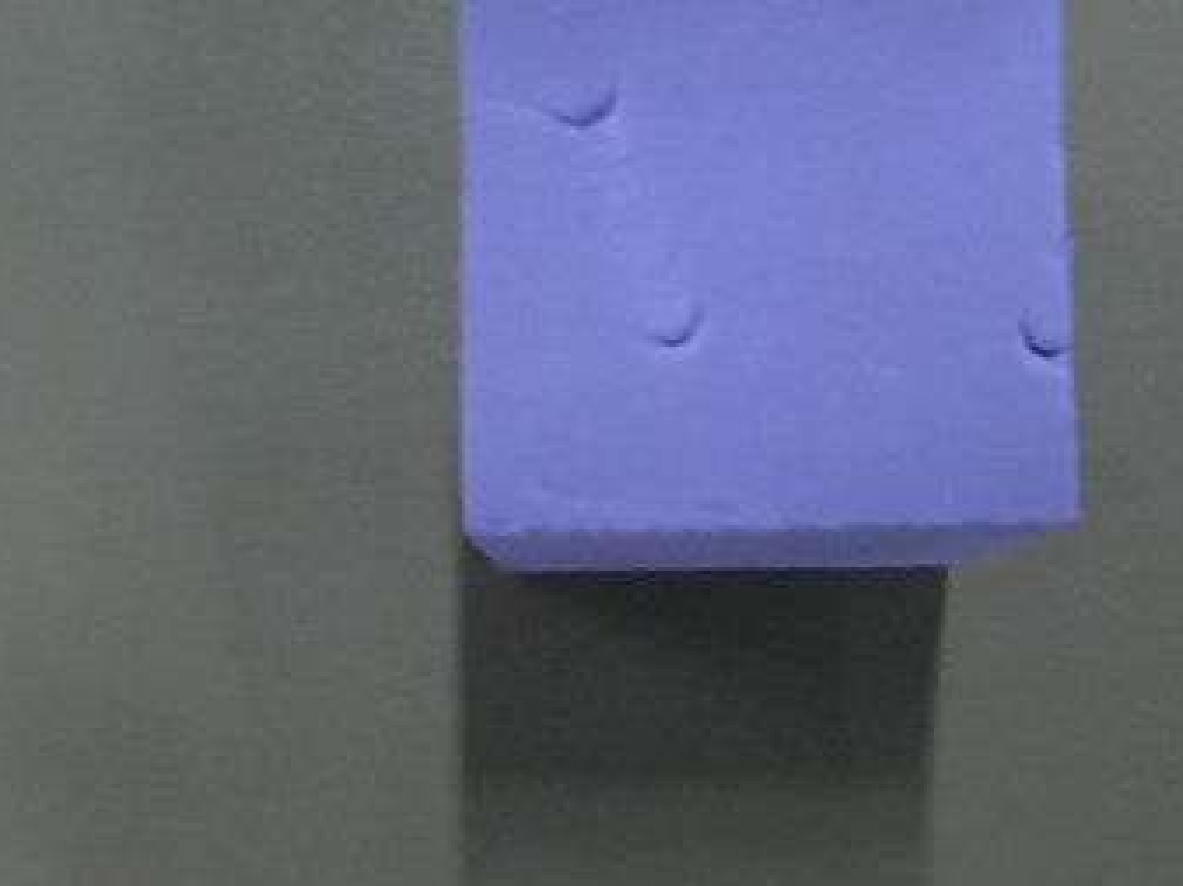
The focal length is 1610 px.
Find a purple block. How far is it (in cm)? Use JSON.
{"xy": [771, 239], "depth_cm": 16.1}
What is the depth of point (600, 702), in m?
0.220
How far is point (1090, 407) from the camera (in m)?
0.220
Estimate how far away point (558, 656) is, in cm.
22.0
